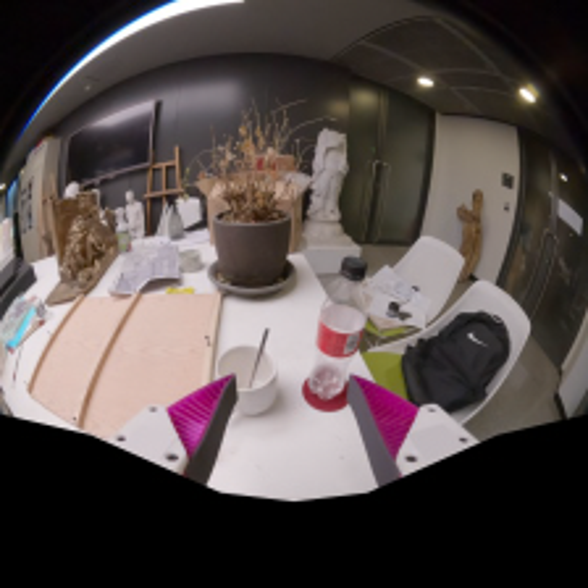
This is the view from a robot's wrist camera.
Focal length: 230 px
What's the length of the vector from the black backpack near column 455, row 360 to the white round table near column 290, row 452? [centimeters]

Approximately 65.3 cm.

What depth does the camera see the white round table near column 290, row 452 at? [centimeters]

27.9 cm.

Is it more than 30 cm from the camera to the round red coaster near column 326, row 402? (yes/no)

yes

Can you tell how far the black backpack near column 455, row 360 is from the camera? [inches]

Roughly 24.3 in from the viewpoint.

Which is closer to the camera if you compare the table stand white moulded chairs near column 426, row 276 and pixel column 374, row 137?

The table stand white moulded chairs near column 426, row 276.

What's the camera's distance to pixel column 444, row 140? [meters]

Depth: 2.462 m.

